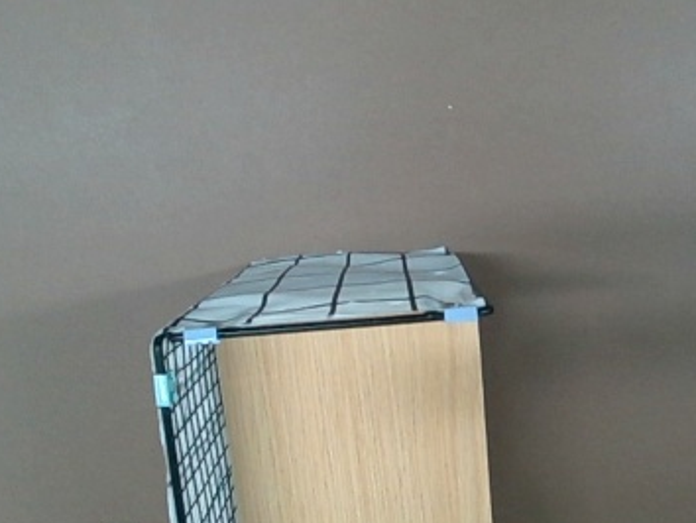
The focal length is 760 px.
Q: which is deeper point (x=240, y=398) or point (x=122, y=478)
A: Comparing point (x=122, y=478) and point (x=240, y=398), the more distant object is point (x=122, y=478).
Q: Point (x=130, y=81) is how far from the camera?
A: The estimated depth of point (x=130, y=81) from the camera is 56.7 centimeters.
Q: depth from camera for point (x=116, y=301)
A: From where the picture was taken, point (x=116, y=301) is about 58.5 centimeters away.
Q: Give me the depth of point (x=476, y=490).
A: The distance between the lens and point (x=476, y=490) is 40.9 centimeters.
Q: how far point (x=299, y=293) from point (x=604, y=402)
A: The 3D distance between point (x=299, y=293) and point (x=604, y=402) comes to 27.2 centimeters.
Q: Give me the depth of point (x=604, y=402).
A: The distance between the camera and point (x=604, y=402) comes out to 57.2 centimeters.
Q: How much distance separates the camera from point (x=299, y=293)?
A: The picture puts point (x=299, y=293) at a depth of 45.1 centimeters.
